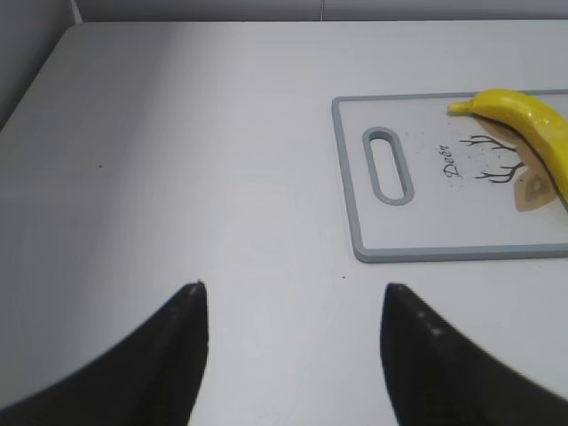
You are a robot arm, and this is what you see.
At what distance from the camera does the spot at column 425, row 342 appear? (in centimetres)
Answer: 8.8 centimetres
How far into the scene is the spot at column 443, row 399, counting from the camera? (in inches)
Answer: 3.1 inches
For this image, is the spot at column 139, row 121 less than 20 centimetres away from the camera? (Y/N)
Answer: N
